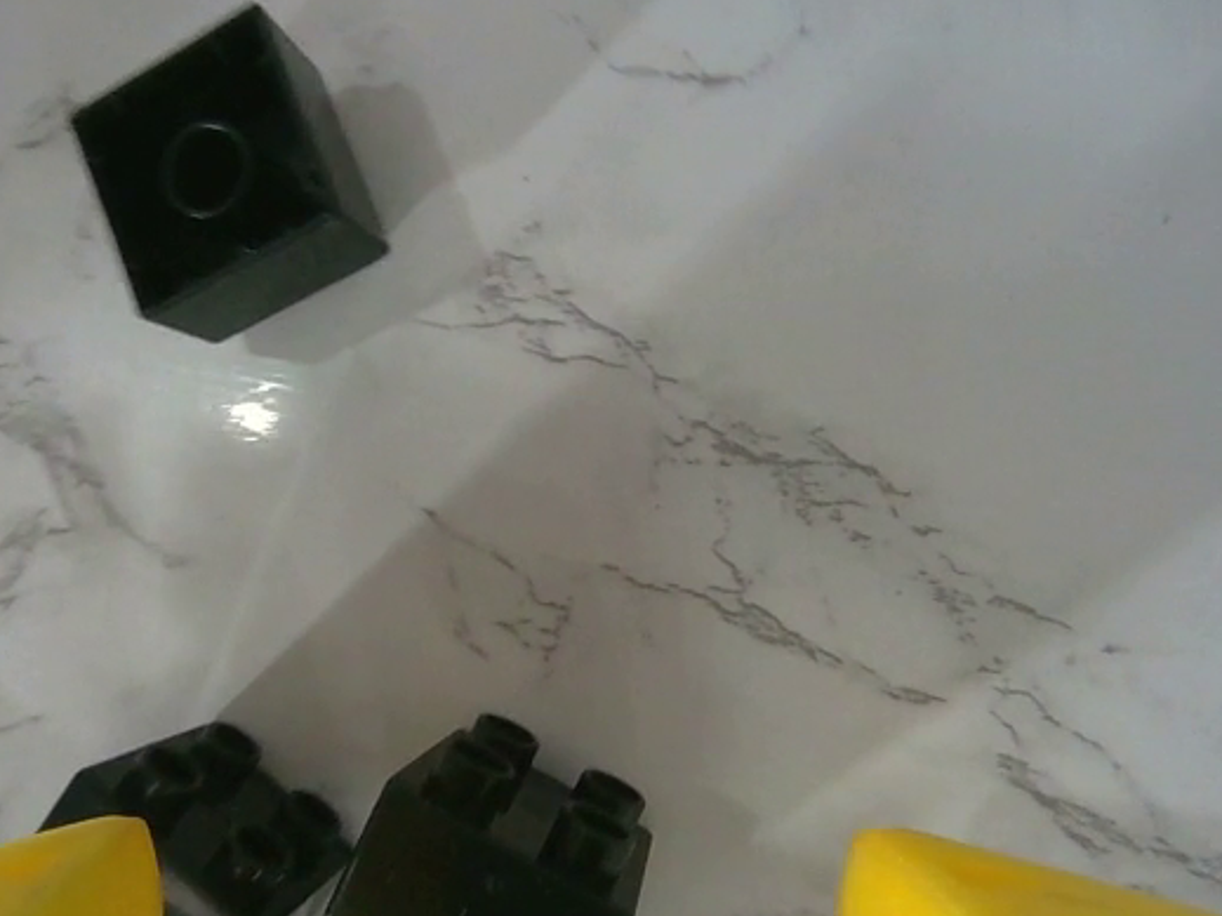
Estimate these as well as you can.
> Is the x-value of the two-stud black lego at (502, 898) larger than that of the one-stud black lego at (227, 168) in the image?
yes
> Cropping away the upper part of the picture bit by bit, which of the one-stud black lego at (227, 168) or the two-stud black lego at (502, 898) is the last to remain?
the two-stud black lego
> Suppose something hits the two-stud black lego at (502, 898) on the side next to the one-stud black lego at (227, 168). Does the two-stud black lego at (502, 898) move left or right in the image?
right
